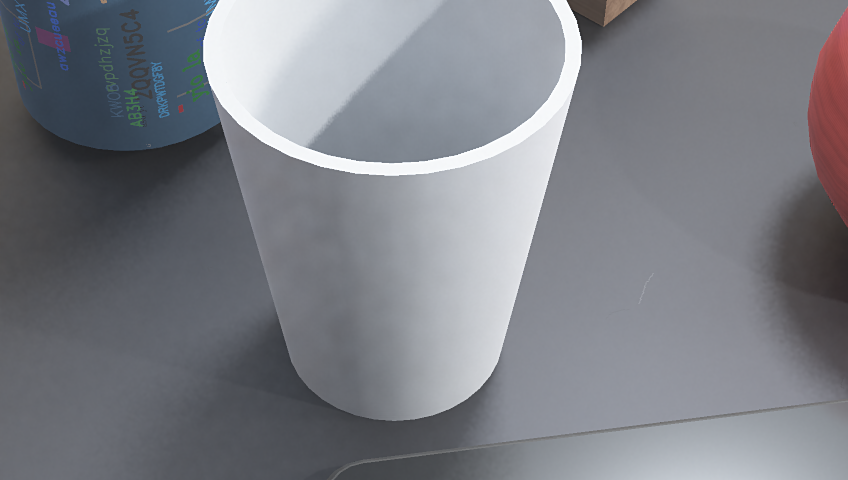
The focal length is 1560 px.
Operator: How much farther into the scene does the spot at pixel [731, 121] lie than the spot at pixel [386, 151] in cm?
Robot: 5.6
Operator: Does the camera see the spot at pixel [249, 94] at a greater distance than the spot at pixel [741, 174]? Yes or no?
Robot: No.
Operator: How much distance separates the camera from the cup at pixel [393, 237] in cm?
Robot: 28.6
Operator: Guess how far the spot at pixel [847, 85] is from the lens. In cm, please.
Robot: 33.9
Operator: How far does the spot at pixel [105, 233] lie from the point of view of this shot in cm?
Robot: 37.9
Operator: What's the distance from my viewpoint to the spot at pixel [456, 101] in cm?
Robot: 33.9
